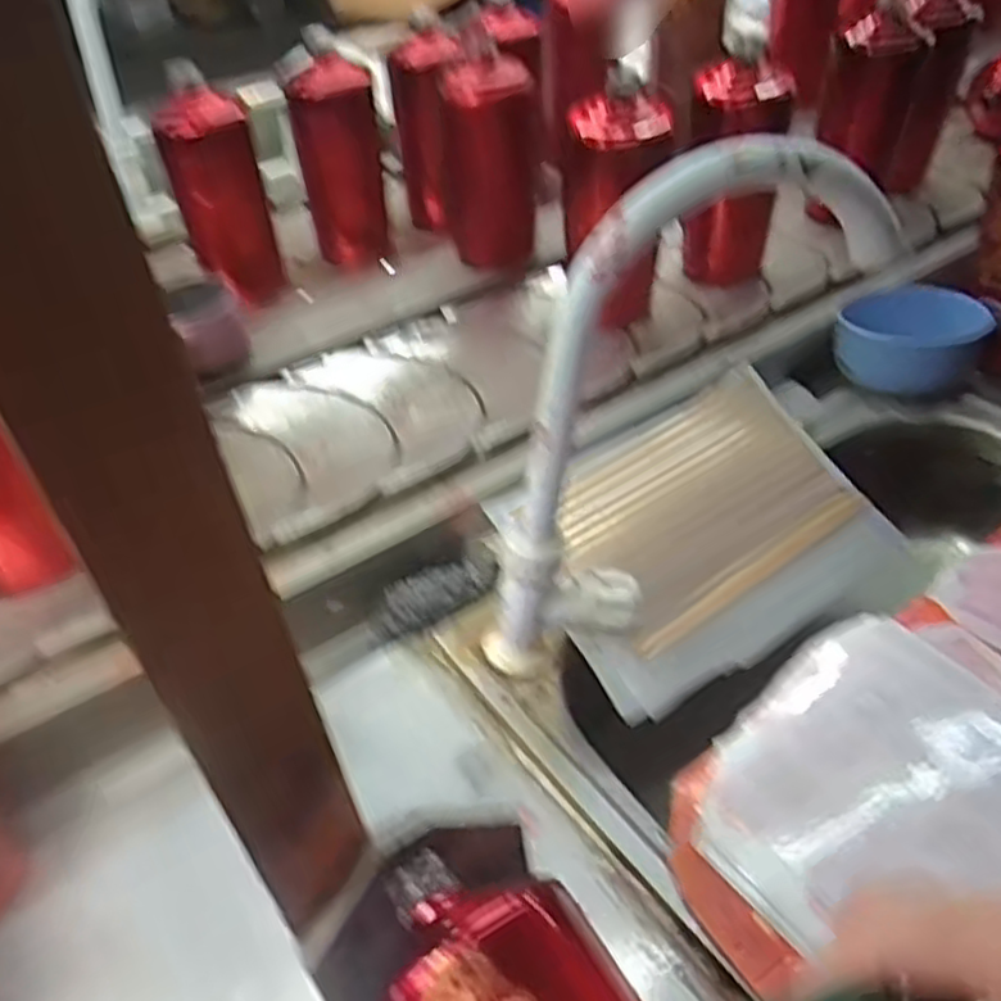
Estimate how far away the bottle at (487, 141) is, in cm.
74.5
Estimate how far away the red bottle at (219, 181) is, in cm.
75.4
